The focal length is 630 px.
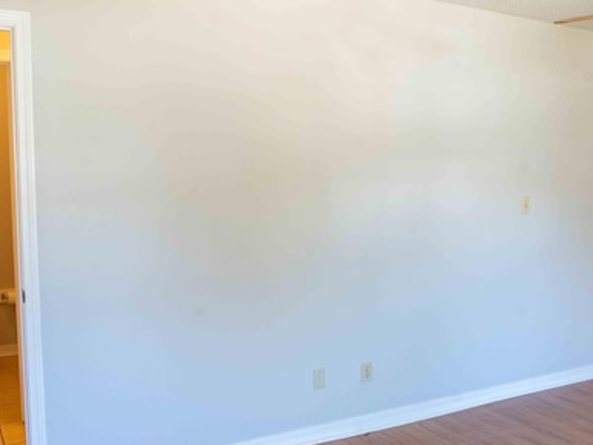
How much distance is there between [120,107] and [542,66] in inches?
106

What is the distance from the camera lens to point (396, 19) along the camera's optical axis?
3.52m

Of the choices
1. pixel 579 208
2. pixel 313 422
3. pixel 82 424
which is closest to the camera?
pixel 82 424

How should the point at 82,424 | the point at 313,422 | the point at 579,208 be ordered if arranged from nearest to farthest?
the point at 82,424 < the point at 313,422 < the point at 579,208

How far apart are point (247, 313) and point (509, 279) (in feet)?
6.03

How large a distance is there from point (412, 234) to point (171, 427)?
1.68m

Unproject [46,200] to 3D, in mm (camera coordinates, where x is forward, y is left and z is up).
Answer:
(2773, 1053, 89)

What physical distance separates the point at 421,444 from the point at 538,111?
2.24 metres

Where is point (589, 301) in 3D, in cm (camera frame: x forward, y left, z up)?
(445, -212, -57)

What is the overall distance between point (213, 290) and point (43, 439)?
982 millimetres

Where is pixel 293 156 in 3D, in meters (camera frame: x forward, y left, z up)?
(3.27, 0.01, 0.34)

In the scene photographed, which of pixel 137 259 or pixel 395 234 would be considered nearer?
pixel 137 259

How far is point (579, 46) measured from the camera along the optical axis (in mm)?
4221

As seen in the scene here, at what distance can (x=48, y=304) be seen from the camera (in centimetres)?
281

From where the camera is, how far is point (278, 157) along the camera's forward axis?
10.6ft

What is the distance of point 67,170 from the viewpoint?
280 cm

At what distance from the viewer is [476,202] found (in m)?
3.90

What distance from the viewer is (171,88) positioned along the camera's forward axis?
2984mm

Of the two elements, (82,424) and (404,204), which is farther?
(404,204)

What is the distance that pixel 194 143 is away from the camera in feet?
9.97

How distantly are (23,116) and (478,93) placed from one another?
2517 millimetres

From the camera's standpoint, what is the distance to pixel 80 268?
9.37 feet

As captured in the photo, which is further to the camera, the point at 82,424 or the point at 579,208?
the point at 579,208
